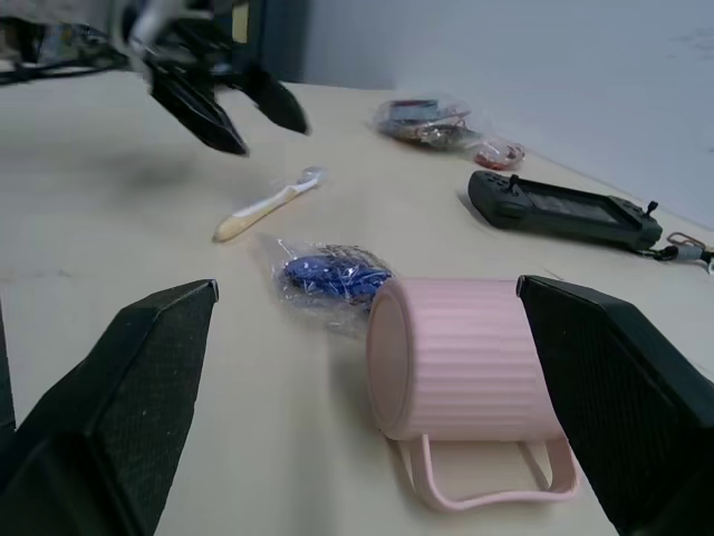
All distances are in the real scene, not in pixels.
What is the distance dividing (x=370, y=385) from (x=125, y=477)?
18.1 centimetres

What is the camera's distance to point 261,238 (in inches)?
13.84

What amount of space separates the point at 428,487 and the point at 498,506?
37 millimetres

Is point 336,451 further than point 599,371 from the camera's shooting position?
Yes

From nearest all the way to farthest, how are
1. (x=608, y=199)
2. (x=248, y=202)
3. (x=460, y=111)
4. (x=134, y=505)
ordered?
(x=134, y=505)
(x=248, y=202)
(x=608, y=199)
(x=460, y=111)

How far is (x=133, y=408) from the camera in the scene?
61 mm

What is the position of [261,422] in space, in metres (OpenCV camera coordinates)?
(-0.043, 0.075, 0.211)

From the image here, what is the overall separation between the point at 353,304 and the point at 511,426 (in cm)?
12.7

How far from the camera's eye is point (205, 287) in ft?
0.31

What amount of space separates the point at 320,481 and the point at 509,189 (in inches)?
15.00

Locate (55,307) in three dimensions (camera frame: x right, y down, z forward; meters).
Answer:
(-0.168, 0.024, 0.247)

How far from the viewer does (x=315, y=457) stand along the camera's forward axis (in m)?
0.20

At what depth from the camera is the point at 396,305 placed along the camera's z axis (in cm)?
20.7

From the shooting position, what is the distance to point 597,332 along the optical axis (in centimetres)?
7.1

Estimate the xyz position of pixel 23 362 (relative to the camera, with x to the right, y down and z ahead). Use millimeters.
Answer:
(-160, 47, 213)

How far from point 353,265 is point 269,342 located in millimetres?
88

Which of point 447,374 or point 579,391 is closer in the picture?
point 579,391

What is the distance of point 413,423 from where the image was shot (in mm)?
190

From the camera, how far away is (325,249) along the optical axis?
355mm

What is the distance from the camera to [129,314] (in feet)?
0.24

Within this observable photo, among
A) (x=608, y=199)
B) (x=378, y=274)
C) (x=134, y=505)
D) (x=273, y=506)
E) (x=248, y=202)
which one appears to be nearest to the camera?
(x=134, y=505)

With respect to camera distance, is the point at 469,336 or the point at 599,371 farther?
the point at 469,336

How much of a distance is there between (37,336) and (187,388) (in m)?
0.20
